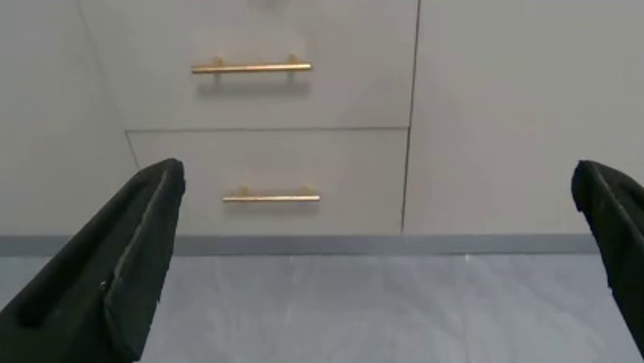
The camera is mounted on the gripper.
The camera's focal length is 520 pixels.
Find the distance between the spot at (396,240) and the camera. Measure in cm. 97 centimetres
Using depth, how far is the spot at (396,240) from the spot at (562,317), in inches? 13 inches
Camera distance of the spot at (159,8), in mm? 669 millimetres
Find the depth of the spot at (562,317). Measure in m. 0.87 metres
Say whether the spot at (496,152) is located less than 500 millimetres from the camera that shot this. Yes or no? no
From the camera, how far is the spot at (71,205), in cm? 94 centimetres
